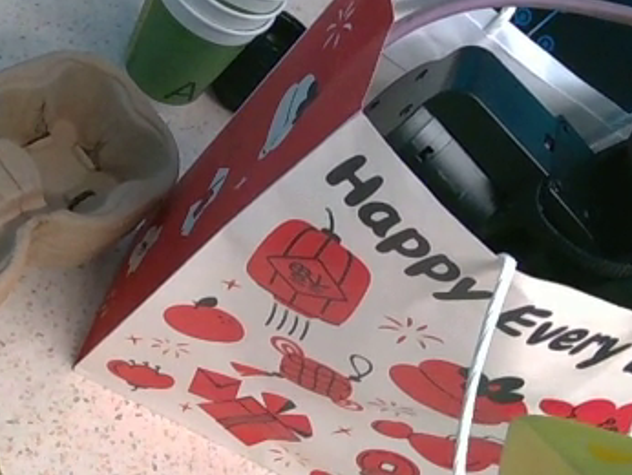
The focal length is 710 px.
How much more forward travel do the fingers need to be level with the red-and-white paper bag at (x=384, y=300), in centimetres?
16.1

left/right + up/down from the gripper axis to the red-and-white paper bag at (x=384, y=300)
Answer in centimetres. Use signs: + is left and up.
[-5.3, -9.2]

